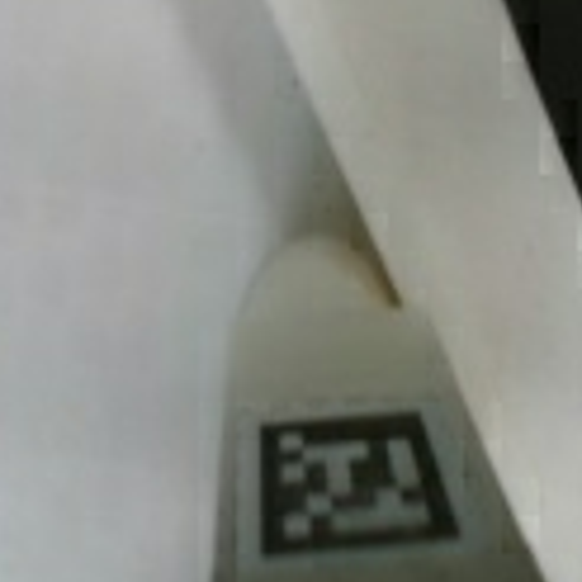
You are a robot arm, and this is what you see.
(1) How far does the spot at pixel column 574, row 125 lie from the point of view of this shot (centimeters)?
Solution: It's 14.0cm away.
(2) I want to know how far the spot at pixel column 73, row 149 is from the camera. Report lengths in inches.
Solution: About 5.4in.
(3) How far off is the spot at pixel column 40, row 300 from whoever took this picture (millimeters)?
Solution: Roughly 140mm.
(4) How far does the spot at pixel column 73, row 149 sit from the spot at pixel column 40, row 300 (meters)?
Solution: Looks like 0.017m.
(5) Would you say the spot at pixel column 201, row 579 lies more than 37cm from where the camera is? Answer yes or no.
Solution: No.
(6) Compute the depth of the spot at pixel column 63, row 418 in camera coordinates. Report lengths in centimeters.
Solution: The spot at pixel column 63, row 418 sits about 14.4cm away.
